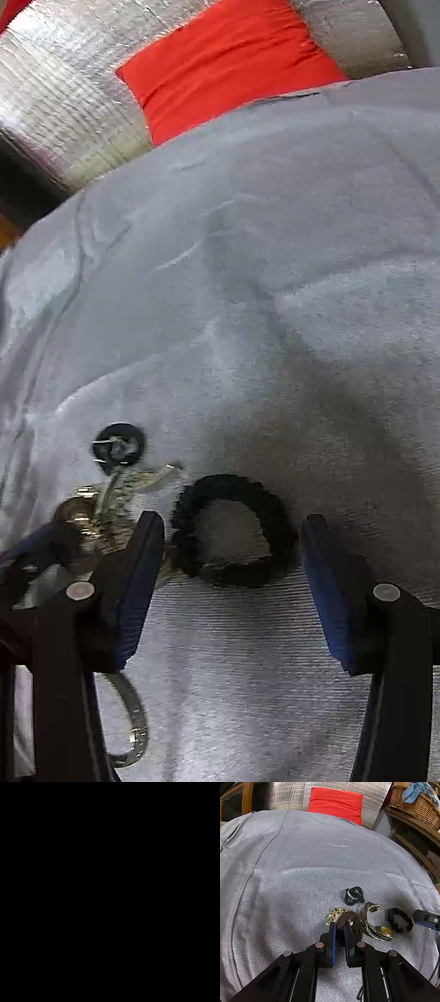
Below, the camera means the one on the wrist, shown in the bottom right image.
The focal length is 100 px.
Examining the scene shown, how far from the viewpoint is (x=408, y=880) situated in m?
0.25

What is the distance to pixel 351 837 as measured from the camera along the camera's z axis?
0.36m

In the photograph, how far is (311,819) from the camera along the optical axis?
43.1cm

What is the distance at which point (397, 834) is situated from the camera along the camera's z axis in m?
0.78

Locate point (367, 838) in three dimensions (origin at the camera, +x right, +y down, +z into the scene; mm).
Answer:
(158, -238, 390)

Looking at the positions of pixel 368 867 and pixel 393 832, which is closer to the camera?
pixel 368 867

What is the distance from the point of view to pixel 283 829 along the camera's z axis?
0.33 metres

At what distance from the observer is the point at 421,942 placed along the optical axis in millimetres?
124

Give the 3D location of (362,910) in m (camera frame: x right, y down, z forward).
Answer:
(0.050, 0.029, 0.153)

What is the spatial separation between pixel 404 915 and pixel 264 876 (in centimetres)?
28.0

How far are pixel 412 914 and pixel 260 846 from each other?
427 mm

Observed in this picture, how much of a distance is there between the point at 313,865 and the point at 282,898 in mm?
94

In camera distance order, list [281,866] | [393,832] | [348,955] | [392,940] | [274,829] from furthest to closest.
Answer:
[393,832] → [274,829] → [281,866] → [392,940] → [348,955]

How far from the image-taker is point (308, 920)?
0.13 m

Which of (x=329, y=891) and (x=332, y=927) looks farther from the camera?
(x=329, y=891)

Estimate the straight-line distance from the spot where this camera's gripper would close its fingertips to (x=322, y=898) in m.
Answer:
0.05

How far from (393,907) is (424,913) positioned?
2.65 inches

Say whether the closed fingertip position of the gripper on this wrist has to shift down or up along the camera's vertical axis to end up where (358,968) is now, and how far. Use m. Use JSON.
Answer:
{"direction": "down", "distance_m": 0.052}

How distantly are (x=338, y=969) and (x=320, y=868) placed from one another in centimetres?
17.4

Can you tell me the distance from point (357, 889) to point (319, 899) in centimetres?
6.2

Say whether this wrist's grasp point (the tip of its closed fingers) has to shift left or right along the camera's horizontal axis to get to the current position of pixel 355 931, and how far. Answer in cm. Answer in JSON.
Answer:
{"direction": "right", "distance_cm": 2.2}

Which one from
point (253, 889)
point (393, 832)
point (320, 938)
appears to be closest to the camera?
point (320, 938)

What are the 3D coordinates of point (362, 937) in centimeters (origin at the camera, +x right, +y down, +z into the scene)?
(4.1, 5.8, 11.9)

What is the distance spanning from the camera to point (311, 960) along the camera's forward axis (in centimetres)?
5.9

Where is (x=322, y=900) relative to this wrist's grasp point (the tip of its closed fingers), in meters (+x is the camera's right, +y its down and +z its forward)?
(-0.021, -0.029, 0.028)

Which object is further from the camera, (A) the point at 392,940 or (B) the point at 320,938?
(A) the point at 392,940

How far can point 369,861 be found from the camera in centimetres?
25.4
